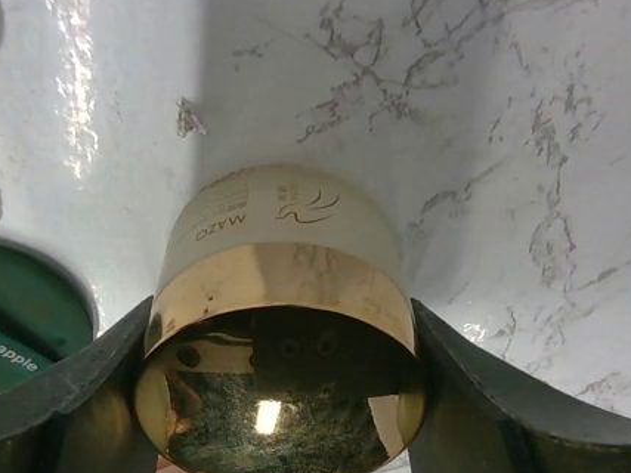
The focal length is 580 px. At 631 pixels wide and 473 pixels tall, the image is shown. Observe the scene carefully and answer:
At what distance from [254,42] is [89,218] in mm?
59

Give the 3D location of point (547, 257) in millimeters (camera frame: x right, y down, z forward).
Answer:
(59, 5, 150)

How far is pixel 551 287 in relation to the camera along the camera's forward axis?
0.512ft

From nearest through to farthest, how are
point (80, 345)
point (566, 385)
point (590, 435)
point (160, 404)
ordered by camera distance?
point (590, 435), point (160, 404), point (80, 345), point (566, 385)

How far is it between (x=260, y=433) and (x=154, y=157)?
64 millimetres

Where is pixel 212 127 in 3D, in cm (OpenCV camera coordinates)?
(-2.3, -2.4, 12.6)

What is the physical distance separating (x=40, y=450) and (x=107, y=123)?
78 millimetres

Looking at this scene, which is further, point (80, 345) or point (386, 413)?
point (80, 345)

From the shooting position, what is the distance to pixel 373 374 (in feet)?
0.353

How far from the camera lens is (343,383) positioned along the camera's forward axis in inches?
4.27

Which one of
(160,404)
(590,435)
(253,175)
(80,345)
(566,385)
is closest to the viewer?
(590,435)

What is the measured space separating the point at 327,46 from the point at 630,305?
0.110 metres

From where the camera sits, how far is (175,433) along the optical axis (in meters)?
0.113

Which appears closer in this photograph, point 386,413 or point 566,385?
point 386,413

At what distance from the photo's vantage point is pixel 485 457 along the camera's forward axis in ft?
0.257

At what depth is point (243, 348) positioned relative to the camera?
0.103 meters

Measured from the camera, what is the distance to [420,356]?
11.3 cm

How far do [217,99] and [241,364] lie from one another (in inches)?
2.20

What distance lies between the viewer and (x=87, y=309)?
0.502 feet

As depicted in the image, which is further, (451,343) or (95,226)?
(95,226)

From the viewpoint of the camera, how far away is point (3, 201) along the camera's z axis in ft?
0.443

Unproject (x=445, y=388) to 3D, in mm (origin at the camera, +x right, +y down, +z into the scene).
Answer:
(22, 25, 97)
